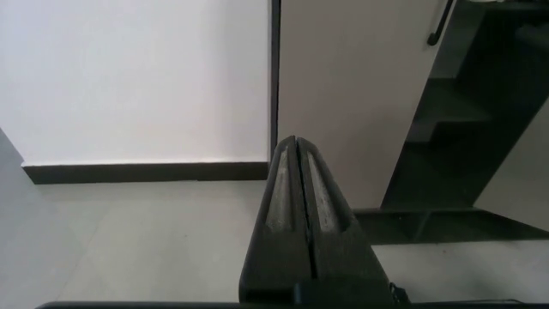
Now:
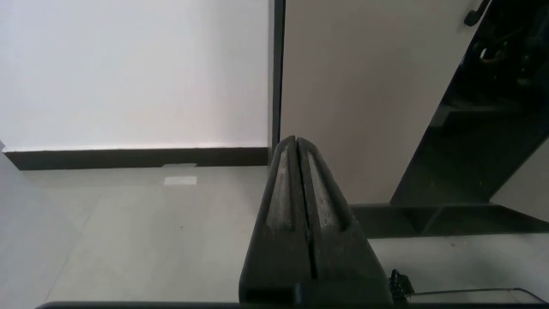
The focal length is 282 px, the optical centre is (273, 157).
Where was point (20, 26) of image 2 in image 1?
[53, 53]
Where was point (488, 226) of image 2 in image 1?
[477, 233]
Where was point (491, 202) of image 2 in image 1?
[475, 207]
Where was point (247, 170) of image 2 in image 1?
[248, 184]
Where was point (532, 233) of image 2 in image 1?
[519, 241]
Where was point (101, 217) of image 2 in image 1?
[110, 227]
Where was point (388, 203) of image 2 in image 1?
[378, 208]
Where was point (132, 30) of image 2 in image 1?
[149, 55]
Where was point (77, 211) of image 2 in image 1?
[88, 221]
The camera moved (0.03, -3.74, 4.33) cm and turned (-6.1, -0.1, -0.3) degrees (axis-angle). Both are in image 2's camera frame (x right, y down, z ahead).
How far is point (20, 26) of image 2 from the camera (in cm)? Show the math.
In image 1: (53, 53)
Lens distortion: small
Corrected for the turn = (53, 53) rotated by (6.1, 0.1, 0.3) degrees = (44, 16)
Shift in x = 44 - 20 = 24 px
Pixels from centre = 44 - 273 = -229 px
Depth = (focal length * move right - pixels from centre * move ahead) / shift = (282 * 0.03 - (-229) * 4.33) / 24 = (8.46 - (-991.57)) / 24 = 1000.03 / 24 = 41.7 cm
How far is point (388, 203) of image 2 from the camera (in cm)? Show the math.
In image 1: (378, 208)
Lens distortion: small
Corrected for the turn = (378, 208) rotated by (6.1, 0.1, 0.3) degrees = (377, 178)
Shift in y = 178 - 203 = -25 px
Pixels from centre = 178 - 157 = 21 px
Depth = (focal length * move down - pixels from centre * move ahead) / shift = (282 * (-3.74) - 21 * 4.33) / (-25) = (-1054.68 - 90.93) / (-25) = -1145.61 / (-25) = 45.8 cm
